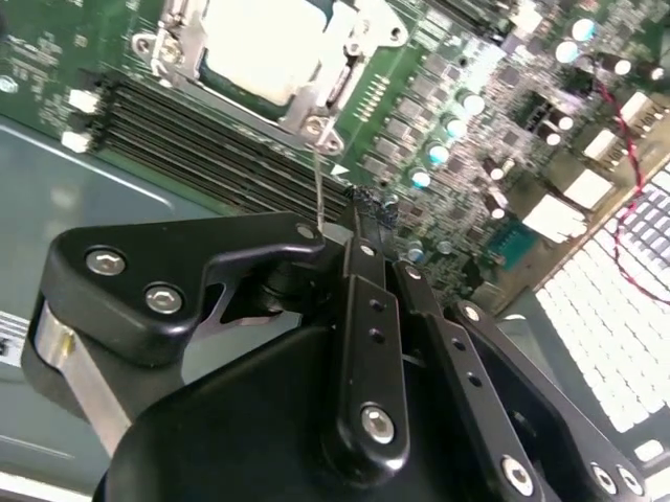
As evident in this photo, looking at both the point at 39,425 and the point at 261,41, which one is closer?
the point at 39,425

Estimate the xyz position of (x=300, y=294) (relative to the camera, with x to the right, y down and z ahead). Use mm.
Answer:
(-9, 12, 110)

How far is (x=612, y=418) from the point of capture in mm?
143

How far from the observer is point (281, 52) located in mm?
173

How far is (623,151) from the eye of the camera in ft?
0.601

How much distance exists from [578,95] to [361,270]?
0.451 feet

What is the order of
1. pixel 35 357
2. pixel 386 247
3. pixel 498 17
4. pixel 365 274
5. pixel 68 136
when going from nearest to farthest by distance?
1. pixel 35 357
2. pixel 365 274
3. pixel 386 247
4. pixel 498 17
5. pixel 68 136

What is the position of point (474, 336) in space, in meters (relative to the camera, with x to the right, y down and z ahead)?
(0.037, 0.023, 0.108)

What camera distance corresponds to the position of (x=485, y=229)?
22.5cm

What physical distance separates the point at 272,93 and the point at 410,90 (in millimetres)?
61

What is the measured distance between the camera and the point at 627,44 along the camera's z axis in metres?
0.175

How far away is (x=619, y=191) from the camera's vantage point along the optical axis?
0.179m

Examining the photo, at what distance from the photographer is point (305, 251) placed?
0.106m

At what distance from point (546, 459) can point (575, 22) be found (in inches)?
6.51

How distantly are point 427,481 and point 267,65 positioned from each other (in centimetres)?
16.5

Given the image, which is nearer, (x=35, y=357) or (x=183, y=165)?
(x=35, y=357)

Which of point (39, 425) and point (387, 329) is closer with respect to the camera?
point (387, 329)

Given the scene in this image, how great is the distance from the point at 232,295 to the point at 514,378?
0.070m

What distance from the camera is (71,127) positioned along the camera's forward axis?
0.183 metres

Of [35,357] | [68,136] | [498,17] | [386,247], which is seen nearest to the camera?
[35,357]

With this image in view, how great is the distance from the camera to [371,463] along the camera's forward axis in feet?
0.189

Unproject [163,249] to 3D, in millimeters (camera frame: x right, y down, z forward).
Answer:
(-33, 0, 81)

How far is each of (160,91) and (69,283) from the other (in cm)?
14.9
